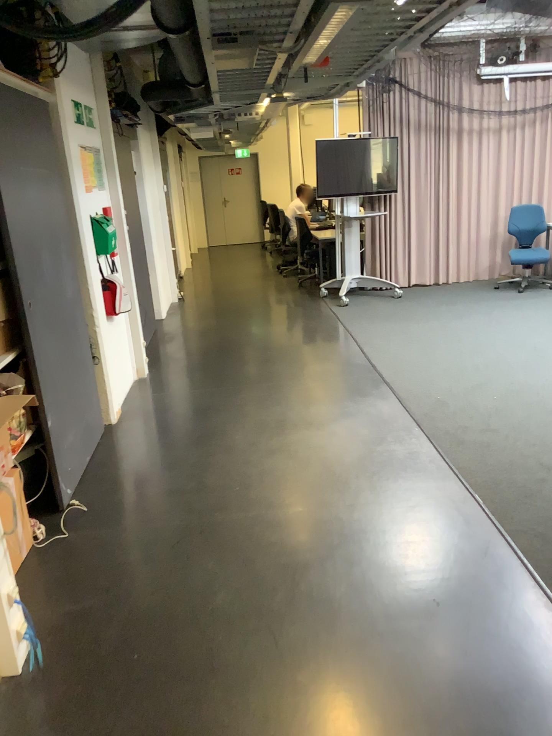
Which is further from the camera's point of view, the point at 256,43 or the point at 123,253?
the point at 123,253

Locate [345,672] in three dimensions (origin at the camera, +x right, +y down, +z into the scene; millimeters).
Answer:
(228, 1013, 1978)

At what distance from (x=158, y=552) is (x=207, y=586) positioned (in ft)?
1.15

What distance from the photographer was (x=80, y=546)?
109 inches

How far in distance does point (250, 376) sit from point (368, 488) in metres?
2.02

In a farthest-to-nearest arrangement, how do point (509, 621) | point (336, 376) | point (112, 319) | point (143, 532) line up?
point (336, 376) > point (112, 319) > point (143, 532) > point (509, 621)

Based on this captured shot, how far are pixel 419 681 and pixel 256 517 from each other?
1144mm

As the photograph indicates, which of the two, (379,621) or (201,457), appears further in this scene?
(201,457)

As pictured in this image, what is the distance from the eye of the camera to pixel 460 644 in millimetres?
2062

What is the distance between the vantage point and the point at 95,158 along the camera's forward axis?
4293mm

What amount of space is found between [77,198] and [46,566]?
2.23 m

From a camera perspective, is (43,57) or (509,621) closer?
(509,621)

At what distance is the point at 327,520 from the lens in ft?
9.29

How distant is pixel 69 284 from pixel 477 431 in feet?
8.32

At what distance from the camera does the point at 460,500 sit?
292cm

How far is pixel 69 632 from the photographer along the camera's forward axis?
7.36ft

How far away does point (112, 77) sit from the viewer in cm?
473

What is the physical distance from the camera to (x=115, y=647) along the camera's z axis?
7.08ft

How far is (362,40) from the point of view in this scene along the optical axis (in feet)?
10.4

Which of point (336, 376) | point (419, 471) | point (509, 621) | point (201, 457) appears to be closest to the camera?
point (509, 621)

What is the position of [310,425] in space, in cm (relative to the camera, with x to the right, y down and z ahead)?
(23, 42, 391)

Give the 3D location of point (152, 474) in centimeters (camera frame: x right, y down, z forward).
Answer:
(-68, 64, 340)

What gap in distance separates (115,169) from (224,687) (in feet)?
12.7
